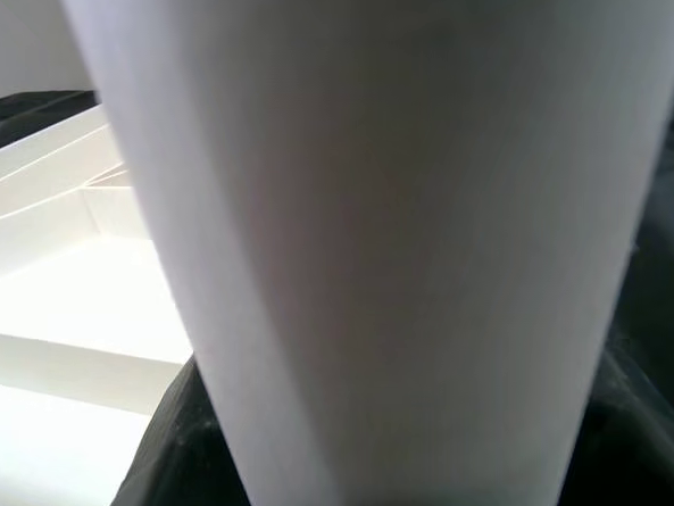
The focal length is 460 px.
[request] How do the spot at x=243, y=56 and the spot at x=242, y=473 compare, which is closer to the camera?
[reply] The spot at x=243, y=56.
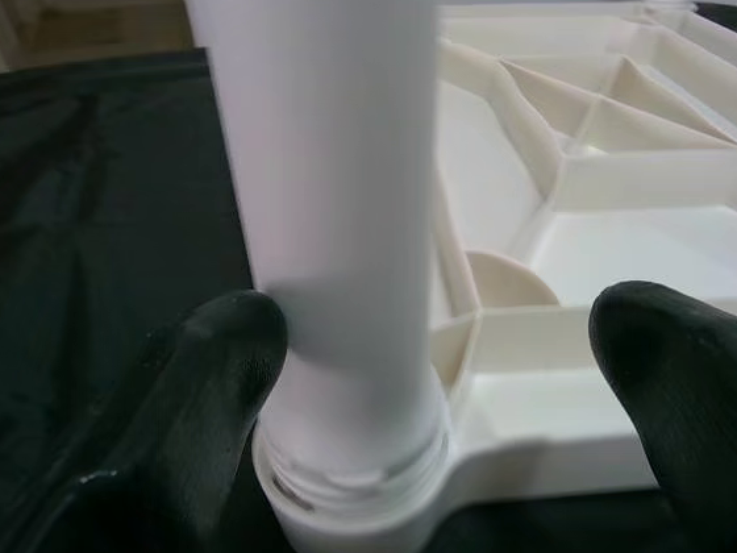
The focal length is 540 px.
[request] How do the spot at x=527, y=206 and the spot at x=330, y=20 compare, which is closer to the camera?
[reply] The spot at x=330, y=20.
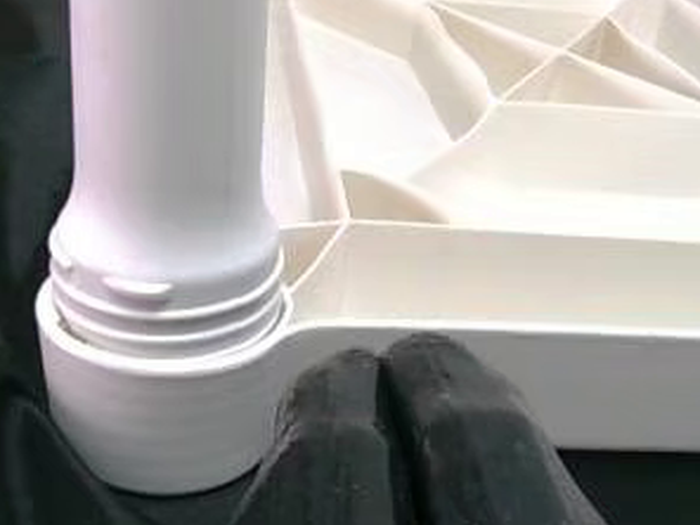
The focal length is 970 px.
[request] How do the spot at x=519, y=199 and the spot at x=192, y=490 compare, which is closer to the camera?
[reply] The spot at x=192, y=490.
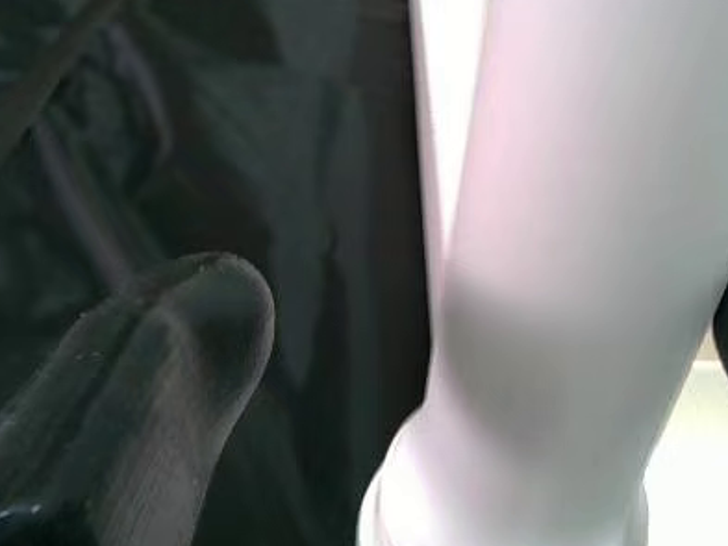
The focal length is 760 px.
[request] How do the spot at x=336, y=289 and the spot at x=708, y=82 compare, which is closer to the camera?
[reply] The spot at x=708, y=82.
